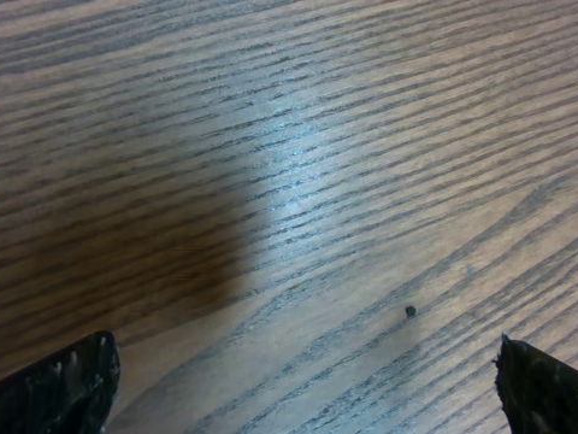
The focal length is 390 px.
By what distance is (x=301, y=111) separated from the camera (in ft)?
0.401

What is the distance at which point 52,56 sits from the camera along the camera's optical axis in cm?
11.1

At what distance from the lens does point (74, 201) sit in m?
0.113

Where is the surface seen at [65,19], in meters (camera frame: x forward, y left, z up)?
(0.111, 0.061, 0.054)

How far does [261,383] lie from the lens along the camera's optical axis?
12.3 cm

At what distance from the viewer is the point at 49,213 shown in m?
0.112

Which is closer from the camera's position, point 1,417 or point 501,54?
point 1,417

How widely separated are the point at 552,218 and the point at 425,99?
0.219 ft

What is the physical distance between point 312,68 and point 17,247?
3.90 inches

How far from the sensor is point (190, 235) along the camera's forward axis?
0.118 m

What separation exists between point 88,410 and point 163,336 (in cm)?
3.3

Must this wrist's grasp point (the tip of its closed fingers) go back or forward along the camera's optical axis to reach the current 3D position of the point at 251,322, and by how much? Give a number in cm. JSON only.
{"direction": "forward", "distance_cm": 2.7}

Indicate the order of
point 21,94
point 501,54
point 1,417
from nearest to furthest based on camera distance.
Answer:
point 1,417 → point 21,94 → point 501,54

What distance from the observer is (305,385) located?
12.6 centimetres

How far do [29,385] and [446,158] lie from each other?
12.6 cm

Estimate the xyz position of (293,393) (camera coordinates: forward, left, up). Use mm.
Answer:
(125, -2, -57)

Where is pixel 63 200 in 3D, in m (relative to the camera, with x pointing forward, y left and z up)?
(0.112, 0.063, 0.004)

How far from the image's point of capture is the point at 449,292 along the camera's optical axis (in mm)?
133

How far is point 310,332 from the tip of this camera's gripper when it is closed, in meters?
0.030

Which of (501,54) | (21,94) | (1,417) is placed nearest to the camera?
(1,417)

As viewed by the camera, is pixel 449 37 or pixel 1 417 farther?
pixel 449 37

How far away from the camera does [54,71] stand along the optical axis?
0.111 meters

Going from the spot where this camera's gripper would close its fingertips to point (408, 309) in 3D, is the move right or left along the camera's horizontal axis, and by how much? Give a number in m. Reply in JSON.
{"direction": "right", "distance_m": 0.035}

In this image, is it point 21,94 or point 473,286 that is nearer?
point 21,94

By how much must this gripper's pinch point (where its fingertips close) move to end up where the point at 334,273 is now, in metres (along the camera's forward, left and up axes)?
(0.031, -0.009, 0.016)

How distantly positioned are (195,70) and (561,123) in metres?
0.131
